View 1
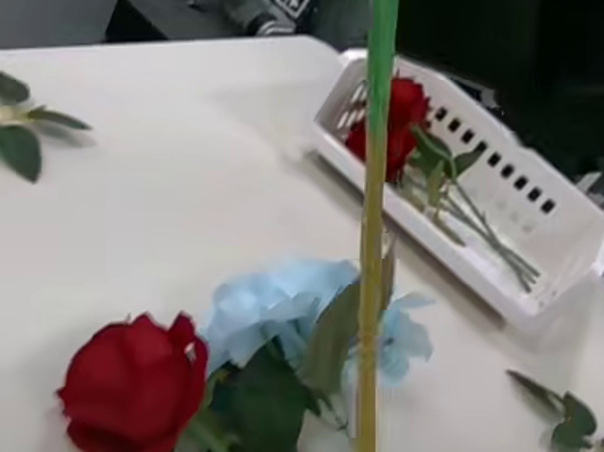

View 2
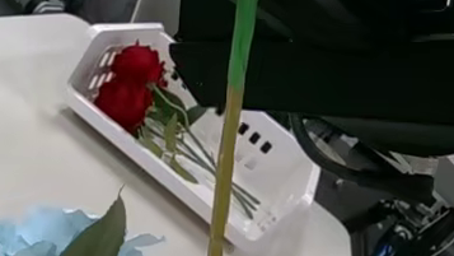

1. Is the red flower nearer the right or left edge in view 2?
left
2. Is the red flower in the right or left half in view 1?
right
